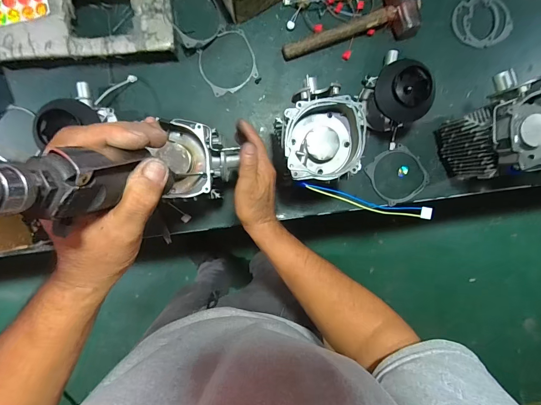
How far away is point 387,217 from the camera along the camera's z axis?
142.1 cm

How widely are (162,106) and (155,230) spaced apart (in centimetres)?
25.7

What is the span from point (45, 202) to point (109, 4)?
64.0 cm

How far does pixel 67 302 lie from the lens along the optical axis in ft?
0.81

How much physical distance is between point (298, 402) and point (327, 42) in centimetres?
63.6

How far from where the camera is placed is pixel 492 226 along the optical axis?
1527 millimetres

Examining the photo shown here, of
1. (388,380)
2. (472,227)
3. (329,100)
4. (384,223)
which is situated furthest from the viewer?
(472,227)

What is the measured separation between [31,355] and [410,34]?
785 mm

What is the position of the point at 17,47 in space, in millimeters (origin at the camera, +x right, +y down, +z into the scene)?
(-453, -276, 571)

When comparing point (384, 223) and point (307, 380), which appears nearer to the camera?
point (307, 380)

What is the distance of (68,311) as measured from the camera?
0.25 m

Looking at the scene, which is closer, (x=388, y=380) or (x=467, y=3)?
(x=388, y=380)

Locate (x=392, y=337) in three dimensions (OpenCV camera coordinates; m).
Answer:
(0.137, 0.152, 0.352)

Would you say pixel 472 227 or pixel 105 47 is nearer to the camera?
pixel 105 47

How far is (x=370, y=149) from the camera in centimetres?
68.3

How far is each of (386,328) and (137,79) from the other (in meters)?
0.63

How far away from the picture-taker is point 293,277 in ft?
1.39

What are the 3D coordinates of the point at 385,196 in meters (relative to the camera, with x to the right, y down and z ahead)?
(0.252, -0.013, 0.687)

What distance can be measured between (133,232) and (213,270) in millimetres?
969

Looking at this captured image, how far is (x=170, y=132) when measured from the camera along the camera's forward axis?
48.7 centimetres

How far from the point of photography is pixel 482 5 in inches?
26.52

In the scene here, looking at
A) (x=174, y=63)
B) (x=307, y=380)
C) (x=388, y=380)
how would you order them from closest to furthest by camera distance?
(x=307, y=380)
(x=388, y=380)
(x=174, y=63)

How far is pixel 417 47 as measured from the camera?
66.7 cm
